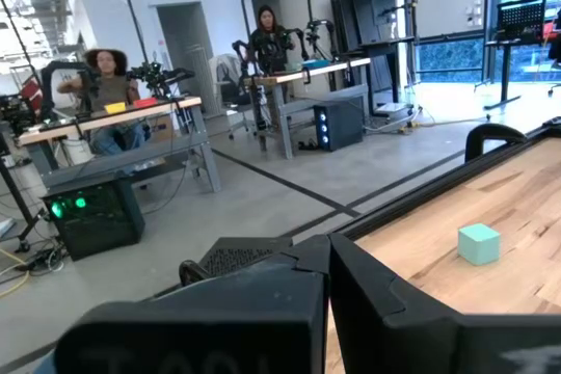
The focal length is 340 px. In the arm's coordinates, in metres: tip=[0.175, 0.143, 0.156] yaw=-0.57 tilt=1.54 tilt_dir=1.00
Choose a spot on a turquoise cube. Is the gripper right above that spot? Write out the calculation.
Turquoise cube: at (478, 242)
Spot straight below the gripper: below the image
Offset right in the image ~ 0.164 m
Offset up in the image ~ 0.207 m
Image right, in the arm's axes = (cos(yaw), sin(yaw)) = (cos(-0.57), sin(-0.57)) = (0.842, -0.540)
Image up, in the arm's axes = (-sin(yaw), cos(yaw)) = (0.540, 0.842)
Move = offset right * image right + offset up * image up = 0.164 * (0.842, -0.540) + 0.207 * (0.540, 0.842) = (0.250, 0.086) m
Goal = tip + move = (0.175, 0.143) + (0.250, 0.086) = (0.425, 0.229) m
Length of the move = sqrt(0.250**2 + 0.086**2) = 0.264 m
Lined up (within 0.02 m)? 0.264 >= 0.02, so no
